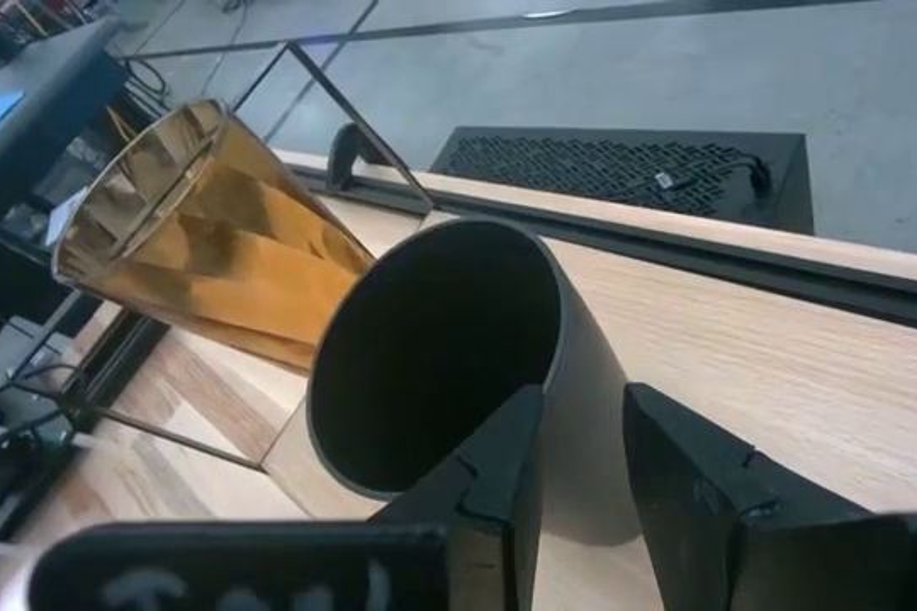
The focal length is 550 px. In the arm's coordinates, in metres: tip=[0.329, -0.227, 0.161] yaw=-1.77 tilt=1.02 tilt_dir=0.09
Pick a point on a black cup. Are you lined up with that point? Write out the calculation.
Black cup: pixel (444, 374)
Where the gripper would land if it went straight down: (714, 544)
Offset right in the picture ~ -0.064 m
Offset up in the picture ~ 0.041 m
Picture right, in the arm's axes = (cos(yaw), sin(yaw)) = (cos(-1.77), sin(-1.77)) = (-0.198, -0.980)
Picture up, in the arm's axes = (-sin(yaw), cos(yaw)) = (0.980, -0.198)
Move = offset right * picture right + offset up * picture up = -0.064 * (-0.198, -0.980) + 0.041 * (0.980, -0.198) = (0.053, 0.055) m
New position = tip + move = (0.329, -0.227) + (0.053, 0.055) = (0.382, -0.172) m
Length of the move = sqrt(0.053**2 + 0.055**2) = 0.076 m
Lined up (within 0.02 m)? 0.076 >= 0.02, so no
